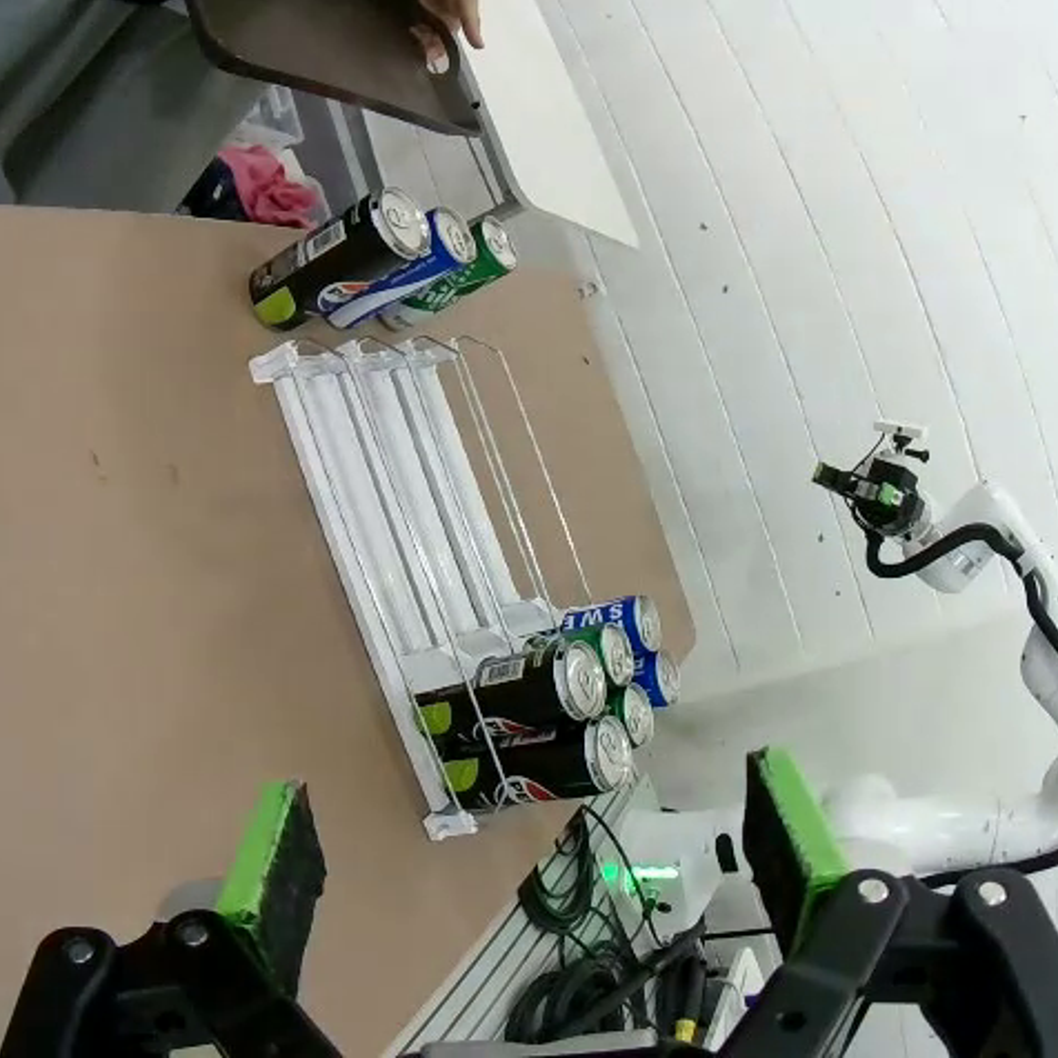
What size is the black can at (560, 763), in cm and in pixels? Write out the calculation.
Real span ~ 13.4 cm
Edges: (452, 785), (631, 750)
Apparent span = sqrt((631 - 452)**2 + (785 - 750)**2) = 182 px
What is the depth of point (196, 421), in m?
0.48
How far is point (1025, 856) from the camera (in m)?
0.86
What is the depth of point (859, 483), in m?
1.00
